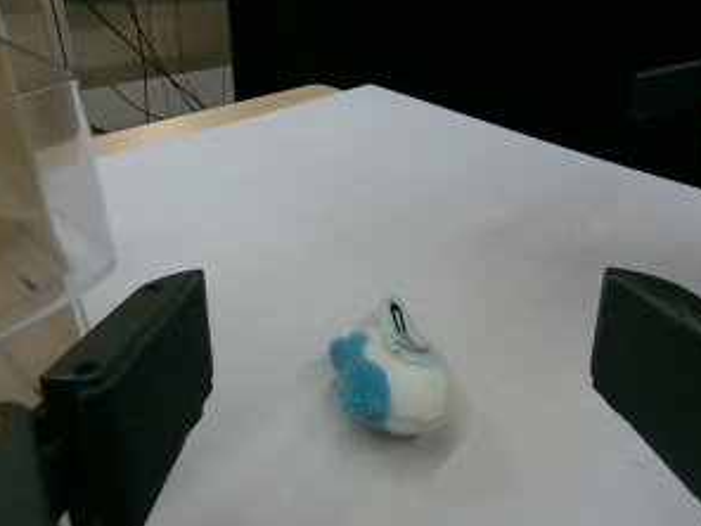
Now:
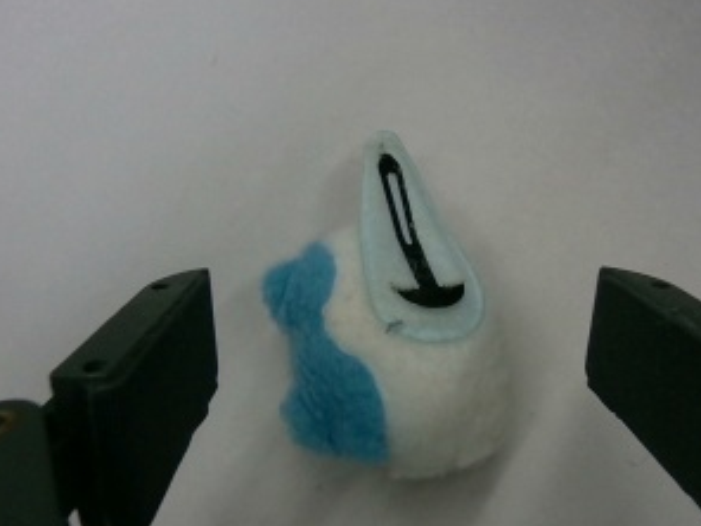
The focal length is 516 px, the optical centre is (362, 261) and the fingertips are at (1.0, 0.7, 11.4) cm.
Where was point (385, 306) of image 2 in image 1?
[392, 346]
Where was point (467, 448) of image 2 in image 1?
[428, 412]
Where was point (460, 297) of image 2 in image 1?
[427, 351]
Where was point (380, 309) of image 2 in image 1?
[389, 347]
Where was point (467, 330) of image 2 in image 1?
[430, 362]
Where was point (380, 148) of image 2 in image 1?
[391, 300]
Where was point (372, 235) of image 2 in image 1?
[388, 323]
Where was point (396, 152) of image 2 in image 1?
[398, 303]
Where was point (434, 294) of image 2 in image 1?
[415, 348]
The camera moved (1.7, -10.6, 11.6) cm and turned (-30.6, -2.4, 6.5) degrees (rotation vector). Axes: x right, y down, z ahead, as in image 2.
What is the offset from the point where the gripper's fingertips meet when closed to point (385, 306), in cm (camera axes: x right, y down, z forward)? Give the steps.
Match in image 1: (392, 346)
Lens distortion: small
Corrected for the turn = (392, 346) rotated by (30.6, 2.4, -6.5) degrees = (410, 55)
Disparity in y = 55 - 306 = -251 px
Pixels from centre = 55 - 261 = -206 px
Depth = (focal length * move down - pixels from centre * move ahead) / disparity = (516 * (-10.6) - (-206) * 11.6) / (-251) = (-5469.6 - (-2389.6)) / (-251) = -3080 / (-251) = 12.3 cm
Right of the camera = (x - centre x) * depth / focal length = (385 - 362) * 12.3 / 516 = 0.5 cm
Down from the camera = (y - centre y) * depth / focal length = (306 - 261) * 12.3 / 516 = 1.1 cm
Offset = (right, down, depth) - fingertips = (0.5, 1.1, 12.3) - (1.0, 0.7, 11.4) = (-0.5, 0.4, 0.9) cm
Is that point where the fingertips would close? maybe
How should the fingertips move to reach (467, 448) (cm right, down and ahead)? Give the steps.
Match in image 1: (428, 412)
Lens distortion: small
Corrected for the turn = (428, 412) rotated by (30.6, 2.4, -6.5) degrees = (451, 120)
Disparity in y = 120 - 448 = -328 px
Pixels from centre = 120 - 261 = -141 px
Depth = (focal length * move down - pixels from centre * move ahead) / disparity = (516 * (-10.6) - (-141) * 11.6) / (-328) = (-5469.6 - (-1635.6)) / (-328) = -3834 / (-328) = 11.7 cm
Right of the camera = (x - centre x) * depth / focal length = (467 - 362) * 11.7 / 516 = 2.4 cm
Down from the camera = (y - centre y) * depth / focal length = (448 - 261) * 11.7 / 516 = 4.2 cm
Offset = (right, down, depth) - fingertips = (2.4, 4.2, 11.7) - (1.0, 0.7, 11.4) = (1.4, 3.5, 0.3) cm
Is that point where the fingertips would close? no
